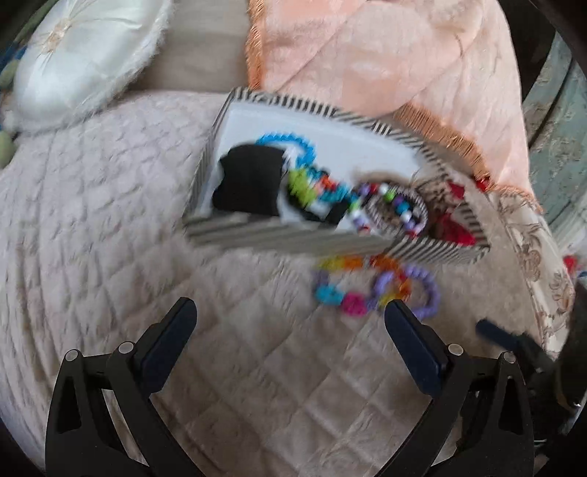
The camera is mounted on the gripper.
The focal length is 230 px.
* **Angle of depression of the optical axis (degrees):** 49 degrees
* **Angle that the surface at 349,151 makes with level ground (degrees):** 3 degrees
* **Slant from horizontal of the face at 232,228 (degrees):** 87 degrees
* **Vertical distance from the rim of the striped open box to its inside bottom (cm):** 3.2cm
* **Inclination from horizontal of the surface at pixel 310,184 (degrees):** 23 degrees
